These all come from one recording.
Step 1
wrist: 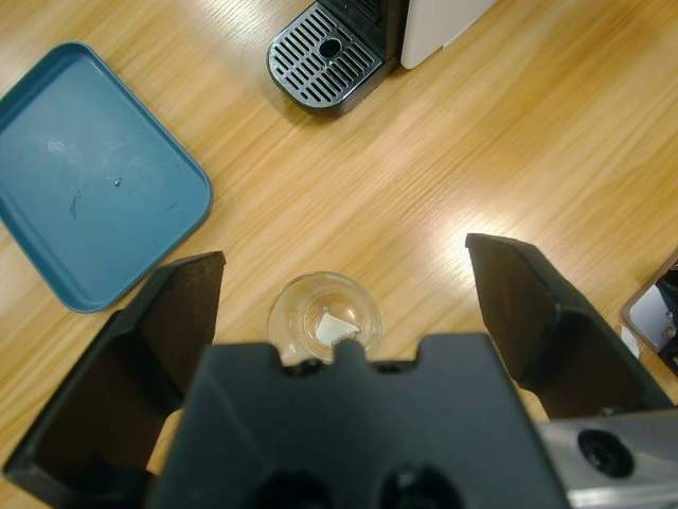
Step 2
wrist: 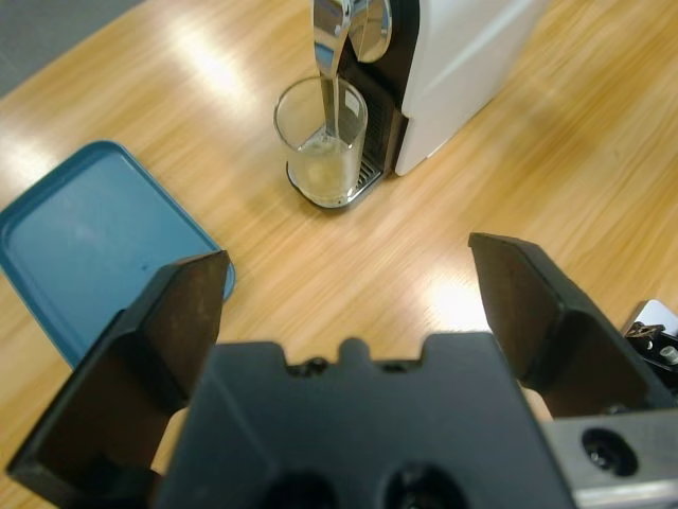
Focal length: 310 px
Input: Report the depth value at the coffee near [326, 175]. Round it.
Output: 27 cm
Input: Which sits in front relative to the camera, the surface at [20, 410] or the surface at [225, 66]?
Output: the surface at [20, 410]
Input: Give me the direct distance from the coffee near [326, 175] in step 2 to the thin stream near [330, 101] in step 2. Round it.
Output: 6 cm
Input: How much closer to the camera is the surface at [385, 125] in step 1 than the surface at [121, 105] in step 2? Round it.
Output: 8 cm
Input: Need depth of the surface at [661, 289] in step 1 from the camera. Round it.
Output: 25 cm
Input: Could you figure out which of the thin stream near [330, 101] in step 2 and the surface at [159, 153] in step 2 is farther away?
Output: the surface at [159, 153] in step 2
